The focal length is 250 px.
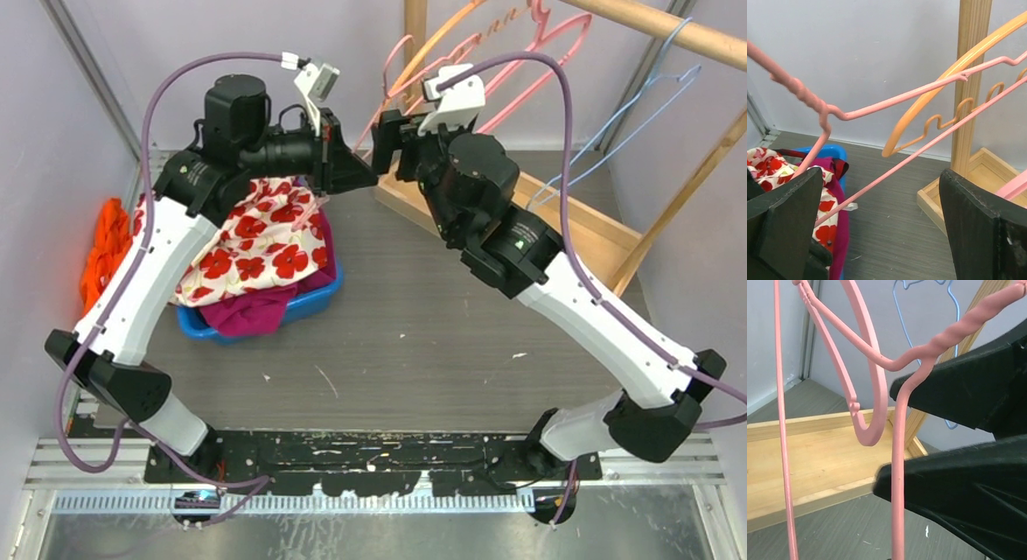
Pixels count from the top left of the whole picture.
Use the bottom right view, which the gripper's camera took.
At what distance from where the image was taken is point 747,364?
0.584 meters

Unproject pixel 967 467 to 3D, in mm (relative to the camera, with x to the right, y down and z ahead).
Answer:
(28, 16, 84)

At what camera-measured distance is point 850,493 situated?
1.685 ft

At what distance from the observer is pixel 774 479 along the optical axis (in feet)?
1.637

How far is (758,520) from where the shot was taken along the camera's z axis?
0.456m

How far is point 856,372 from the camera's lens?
67.2cm

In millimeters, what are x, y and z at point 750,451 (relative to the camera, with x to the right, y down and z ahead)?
(-267, 63, 508)

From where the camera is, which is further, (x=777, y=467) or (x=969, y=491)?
(x=777, y=467)

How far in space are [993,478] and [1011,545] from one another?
0.032 m

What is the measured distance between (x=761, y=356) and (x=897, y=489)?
24.30 inches

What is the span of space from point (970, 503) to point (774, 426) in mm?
495

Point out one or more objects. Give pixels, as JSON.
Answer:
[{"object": "pink hanger", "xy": [958, 330]}]

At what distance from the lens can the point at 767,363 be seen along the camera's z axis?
1.977ft

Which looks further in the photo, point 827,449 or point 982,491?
point 827,449

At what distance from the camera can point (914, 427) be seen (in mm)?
545

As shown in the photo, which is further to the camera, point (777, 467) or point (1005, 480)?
point (777, 467)

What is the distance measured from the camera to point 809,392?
0.649m

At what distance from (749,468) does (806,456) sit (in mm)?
105
